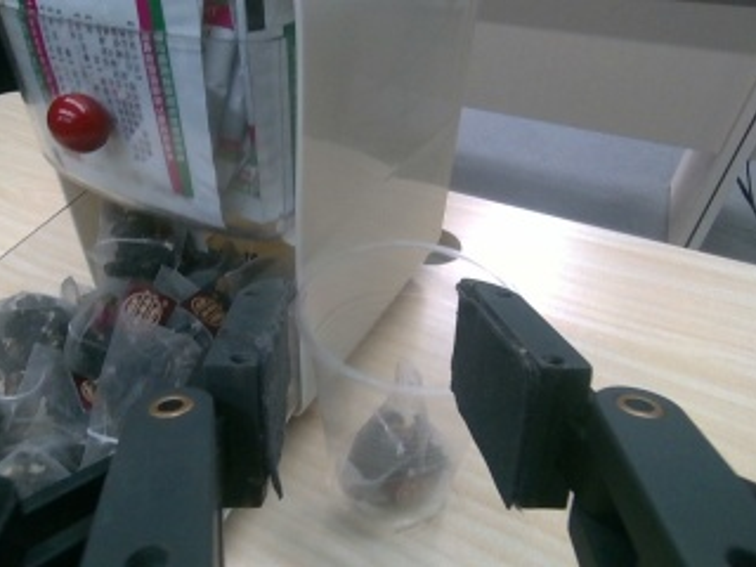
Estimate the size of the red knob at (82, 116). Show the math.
Real span: about 1.6 cm
Endpoints: (63, 145), (93, 100)
Span in the image = sqrt((93 - 63)^2 + (145 - 100)^2) = 54 px
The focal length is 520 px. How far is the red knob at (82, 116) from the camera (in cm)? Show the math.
Depth = focal length * real span / span in the image = 520 * 1.6 / 54 = 15.4 cm
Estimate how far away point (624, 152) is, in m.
2.05
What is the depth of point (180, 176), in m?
0.16
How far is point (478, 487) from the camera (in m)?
0.21
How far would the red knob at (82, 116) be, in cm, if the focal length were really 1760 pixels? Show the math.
Depth = focal length * real span / span in the image = 1760 * 1.6 / 54 = 52.1 cm
